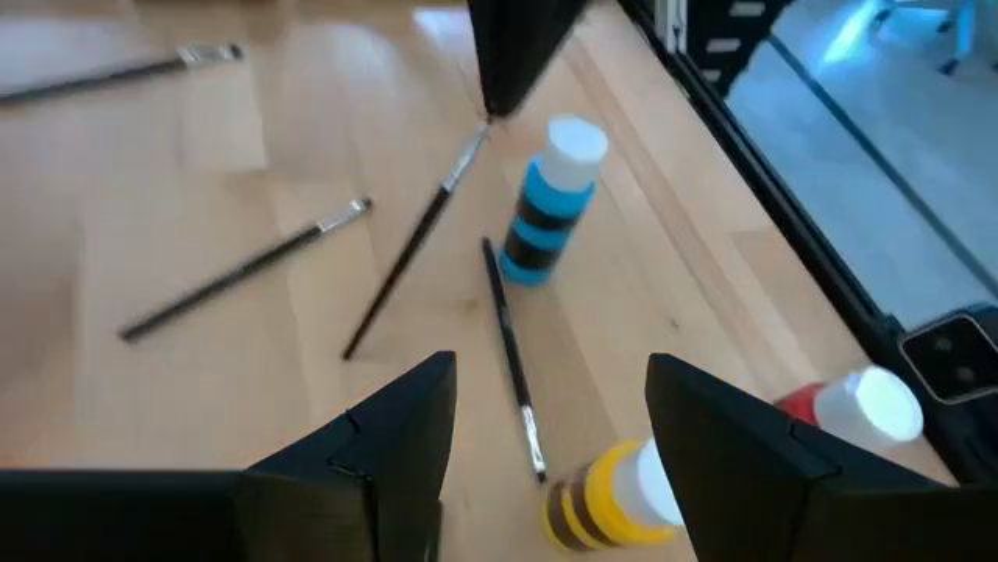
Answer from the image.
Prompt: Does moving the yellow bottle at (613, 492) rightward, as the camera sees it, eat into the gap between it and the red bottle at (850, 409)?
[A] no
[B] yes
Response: B

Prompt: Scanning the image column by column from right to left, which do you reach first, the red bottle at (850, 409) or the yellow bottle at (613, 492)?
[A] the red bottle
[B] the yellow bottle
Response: A

